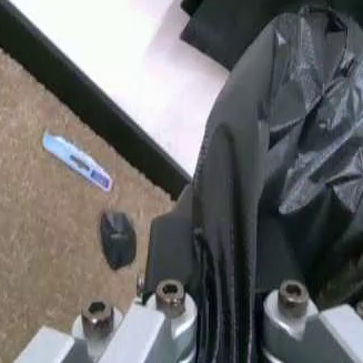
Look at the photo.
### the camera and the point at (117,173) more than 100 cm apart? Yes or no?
No

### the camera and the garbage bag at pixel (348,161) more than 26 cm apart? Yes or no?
No

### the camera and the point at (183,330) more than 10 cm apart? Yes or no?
No

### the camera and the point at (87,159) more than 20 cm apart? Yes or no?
Yes

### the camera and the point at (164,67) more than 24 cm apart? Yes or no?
Yes

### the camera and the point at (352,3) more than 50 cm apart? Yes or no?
No

